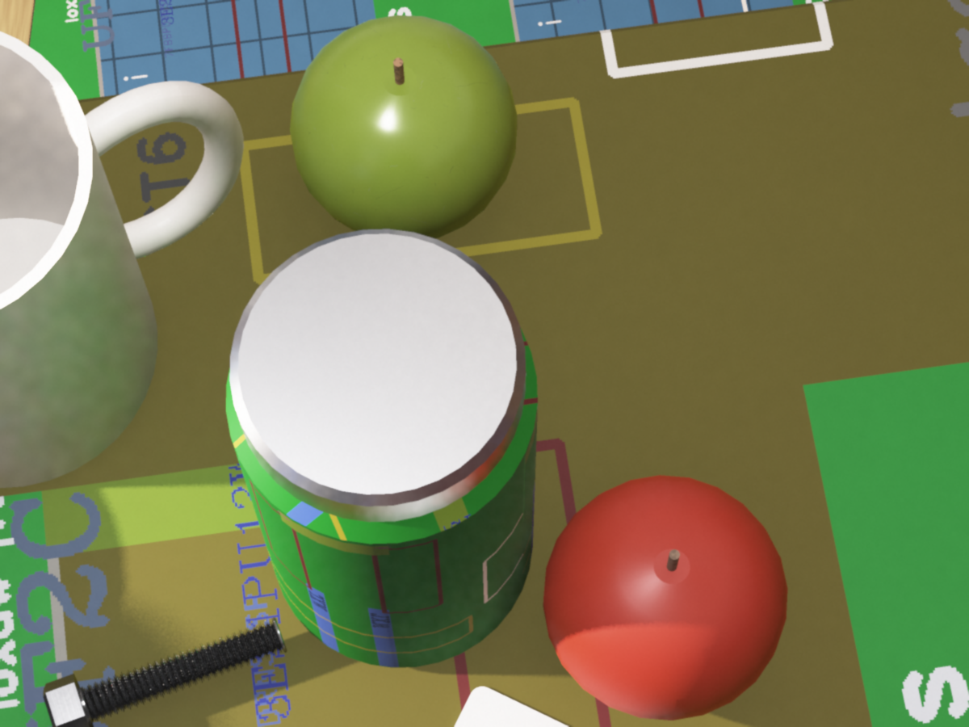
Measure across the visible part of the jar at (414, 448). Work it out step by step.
True size ≈ 6.5 cm
Endpoints: (235, 448), (535, 448)
Apparent size = 535 − 235 = 300 px
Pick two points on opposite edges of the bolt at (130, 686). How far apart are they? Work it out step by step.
True size ≈ 6.1 cm
Endpoints: (47, 710), (284, 643)
Apparent size = √((284 − 47)² + (710 − 643)²) = 246 px
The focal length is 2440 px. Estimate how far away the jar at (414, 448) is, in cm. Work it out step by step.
Depth = focal length × true size / apparent size = 2440 × 6.5 / 300 = 52.9 cm
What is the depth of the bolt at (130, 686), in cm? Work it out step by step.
Depth = focal length × true size / apparent size = 2440 × 6.1 / 246 = 60.5 cm
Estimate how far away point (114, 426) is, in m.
0.645
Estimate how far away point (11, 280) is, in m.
0.664
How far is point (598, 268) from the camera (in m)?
0.670
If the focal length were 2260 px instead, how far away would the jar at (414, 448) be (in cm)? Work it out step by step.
Depth = focal length × true size / apparent size = 2260 × 6.5 / 300 = 49.0 cm
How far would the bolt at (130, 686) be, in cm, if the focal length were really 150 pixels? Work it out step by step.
Depth = focal length × true size / apparent size = 150 × 6.1 / 246 = 3.7 cm
